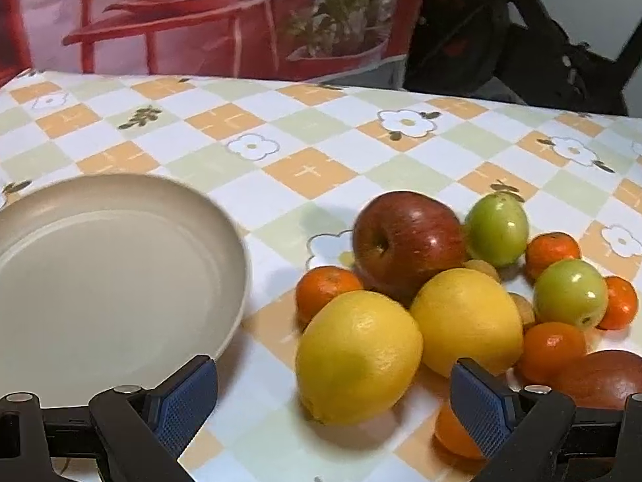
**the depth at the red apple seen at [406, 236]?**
It's 10.5 inches away.

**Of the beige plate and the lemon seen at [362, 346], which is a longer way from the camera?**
It would be the beige plate.

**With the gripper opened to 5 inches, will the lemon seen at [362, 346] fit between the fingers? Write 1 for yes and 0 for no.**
1

